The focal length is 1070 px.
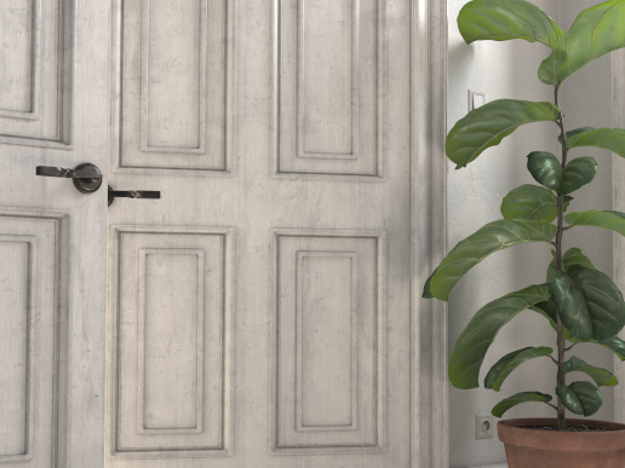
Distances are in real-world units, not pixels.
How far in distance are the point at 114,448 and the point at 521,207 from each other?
1497 millimetres

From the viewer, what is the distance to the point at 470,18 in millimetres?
3506

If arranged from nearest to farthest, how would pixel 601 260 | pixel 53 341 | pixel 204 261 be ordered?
pixel 53 341, pixel 204 261, pixel 601 260

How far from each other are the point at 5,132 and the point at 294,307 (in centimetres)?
111

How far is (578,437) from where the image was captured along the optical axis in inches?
120

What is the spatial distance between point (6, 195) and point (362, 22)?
1380 millimetres

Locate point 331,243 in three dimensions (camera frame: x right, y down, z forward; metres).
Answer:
(0.06, 0.03, 3.39)

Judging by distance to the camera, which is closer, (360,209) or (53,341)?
(53,341)

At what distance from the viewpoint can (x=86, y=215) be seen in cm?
274

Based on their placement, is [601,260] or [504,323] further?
[601,260]

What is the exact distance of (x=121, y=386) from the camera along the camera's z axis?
3185 millimetres

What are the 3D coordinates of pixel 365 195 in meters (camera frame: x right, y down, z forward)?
(0.16, -0.12, 3.41)

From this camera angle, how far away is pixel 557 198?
3.37 metres

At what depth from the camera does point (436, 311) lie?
3.44 meters

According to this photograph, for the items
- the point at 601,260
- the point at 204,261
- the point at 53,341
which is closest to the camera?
the point at 53,341

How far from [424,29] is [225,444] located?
146 centimetres

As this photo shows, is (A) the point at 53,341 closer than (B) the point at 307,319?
Yes

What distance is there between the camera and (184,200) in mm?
3252

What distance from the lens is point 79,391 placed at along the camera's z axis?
270 centimetres

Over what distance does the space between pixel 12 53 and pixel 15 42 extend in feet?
0.09

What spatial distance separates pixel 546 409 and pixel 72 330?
184cm

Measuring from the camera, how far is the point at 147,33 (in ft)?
10.7

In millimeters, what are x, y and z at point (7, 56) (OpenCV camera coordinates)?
(-760, -444, 2649)
